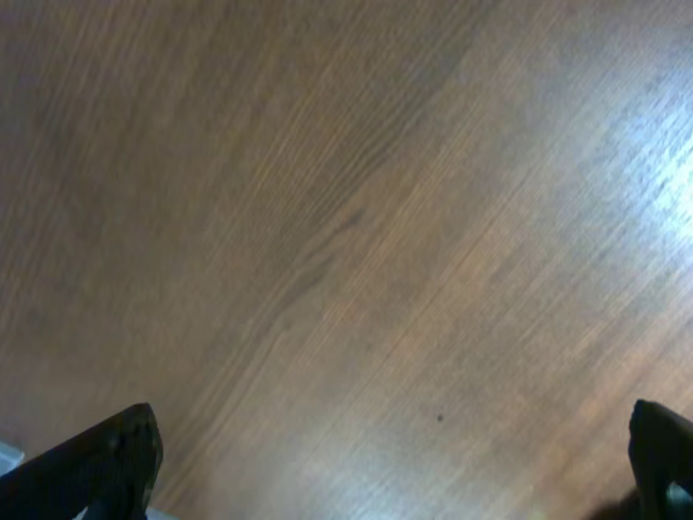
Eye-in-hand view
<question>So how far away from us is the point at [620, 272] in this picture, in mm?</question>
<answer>It's roughly 305 millimetres from the lens.</answer>
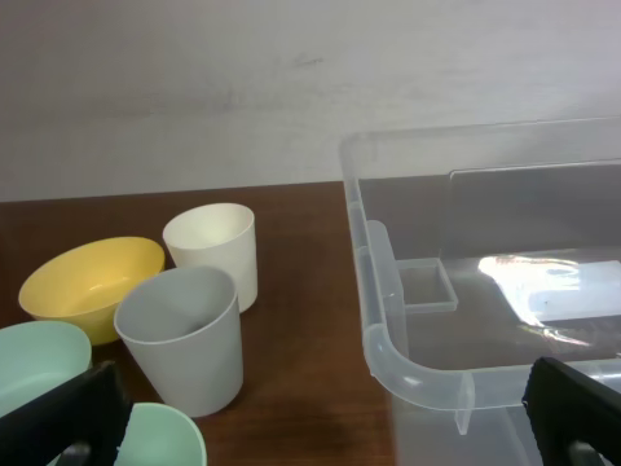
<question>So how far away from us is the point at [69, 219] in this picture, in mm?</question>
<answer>It's roughly 611 millimetres from the lens.</answer>
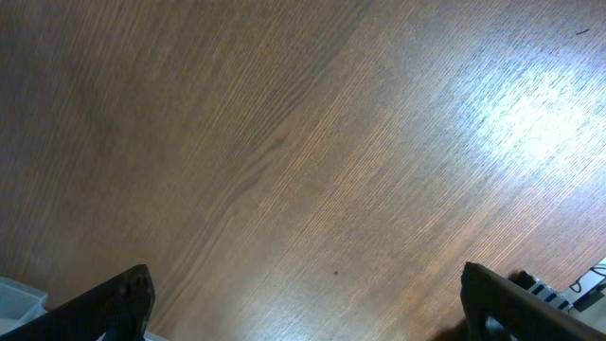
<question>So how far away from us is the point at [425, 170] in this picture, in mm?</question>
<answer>It's roughly 313 millimetres from the lens.</answer>
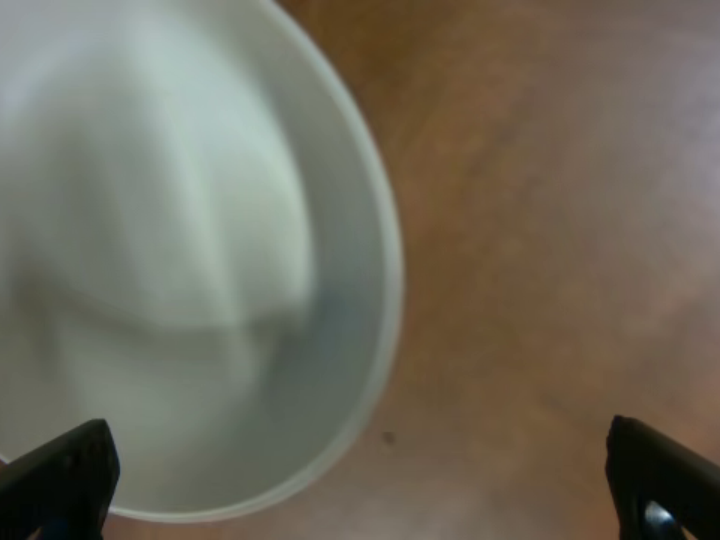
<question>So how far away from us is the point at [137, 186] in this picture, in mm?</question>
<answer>It's roughly 201 millimetres from the lens.</answer>
